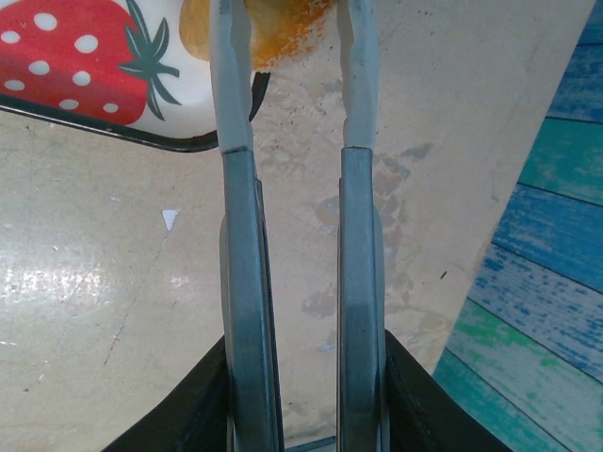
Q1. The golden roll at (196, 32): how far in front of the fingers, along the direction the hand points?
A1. 11.8 cm.

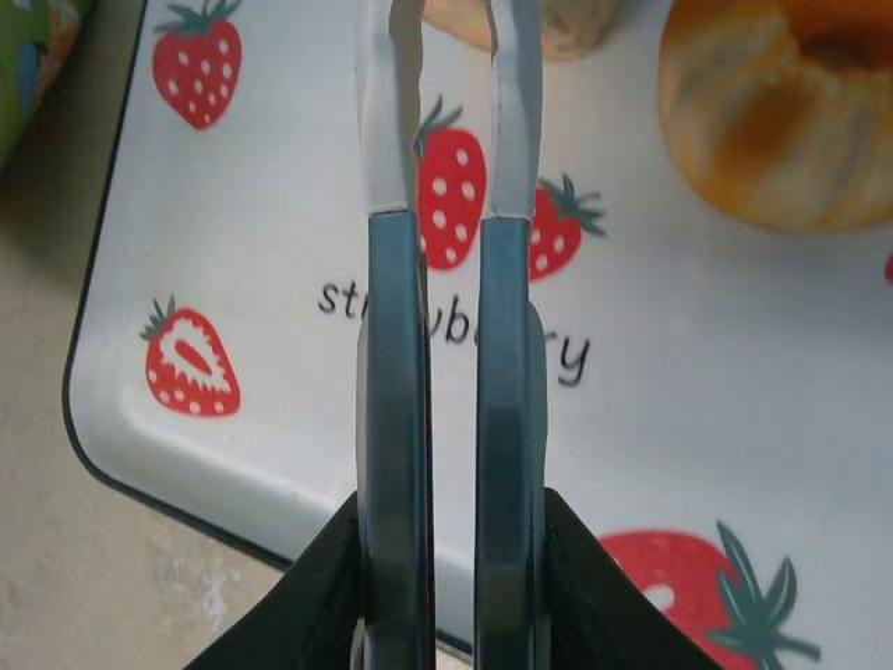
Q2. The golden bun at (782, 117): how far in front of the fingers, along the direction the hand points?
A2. 6.2 cm.

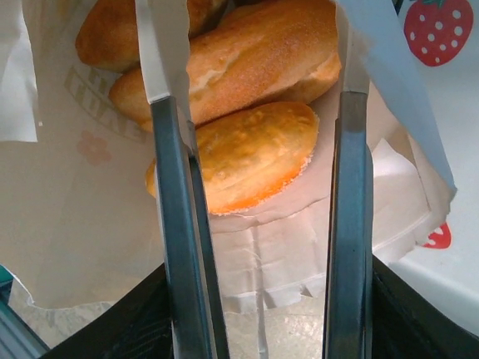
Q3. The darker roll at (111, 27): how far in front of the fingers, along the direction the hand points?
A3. 14.3 cm.

